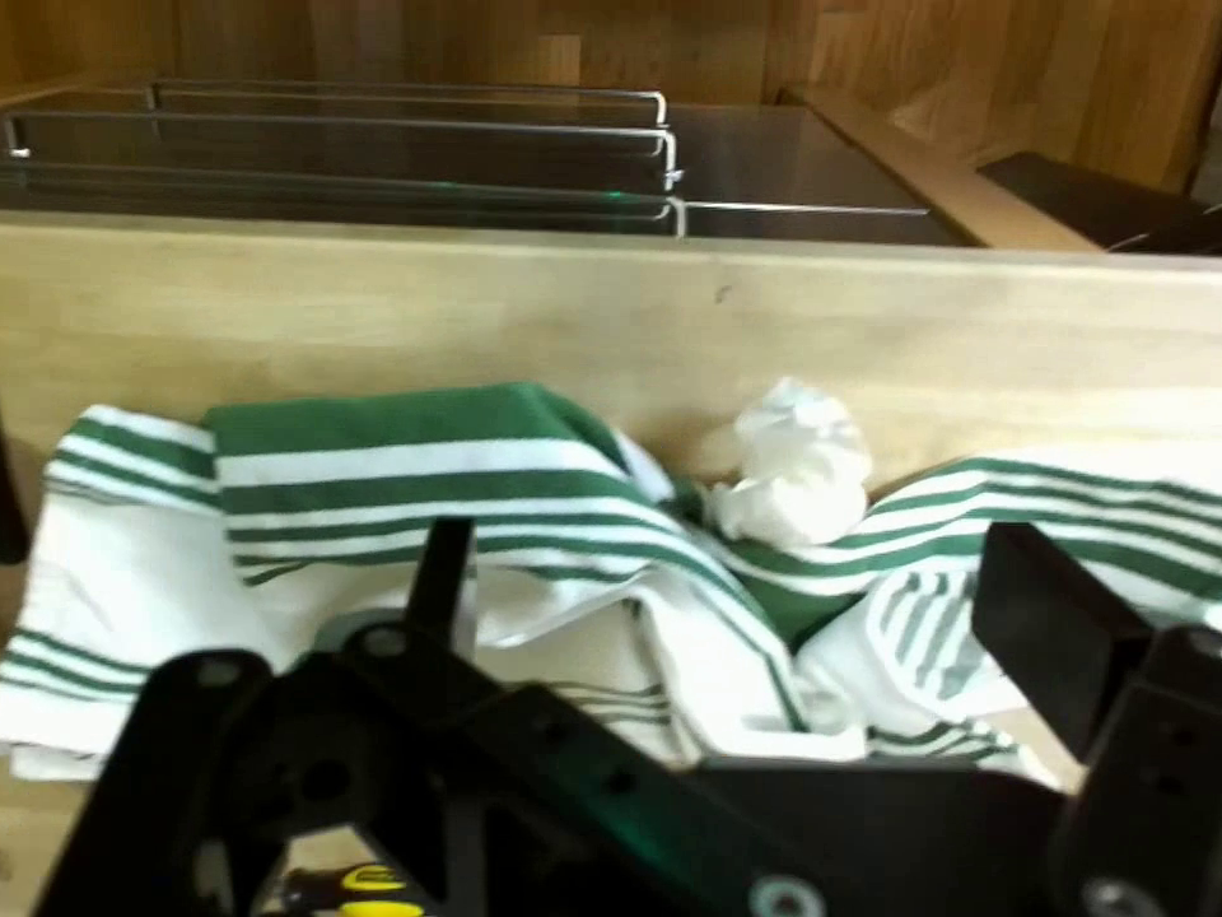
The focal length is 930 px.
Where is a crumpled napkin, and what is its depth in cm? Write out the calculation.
Pixel: (797, 468)
Endpoints: (768, 544), (829, 394)
Span in pixels = √((829 - 768)² + (544 - 394)²) = 162 px
Real span ≈ 6.7 cm
Distance = focal length · real span / span in pixels = 930 · 6.7 / 162 = 38.5 cm
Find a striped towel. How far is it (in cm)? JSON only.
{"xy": [437, 492], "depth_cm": 36.6}
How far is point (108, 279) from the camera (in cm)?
39.6
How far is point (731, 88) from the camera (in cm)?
121.0
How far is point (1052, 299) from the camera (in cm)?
36.5
